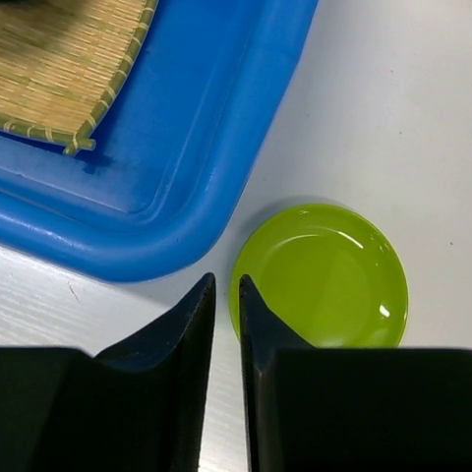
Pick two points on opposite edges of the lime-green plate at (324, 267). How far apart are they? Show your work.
Physical size ≈ 14.9 cm
Edges: (235, 263), (407, 287)
Apparent size = √((407 − 235)² + (287 − 263)²) = 174 px
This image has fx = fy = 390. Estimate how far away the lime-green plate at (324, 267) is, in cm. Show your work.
Depth = focal length × physical size ÷ apparent size = 390 × 14.9 ÷ 174 = 33.4 cm
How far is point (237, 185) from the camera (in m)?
0.178
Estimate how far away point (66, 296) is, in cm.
29.0
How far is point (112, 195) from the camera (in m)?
0.306
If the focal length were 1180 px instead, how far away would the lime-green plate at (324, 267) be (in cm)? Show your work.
Depth = focal length × physical size ÷ apparent size = 1180 × 14.9 ÷ 174 = 101.0 cm
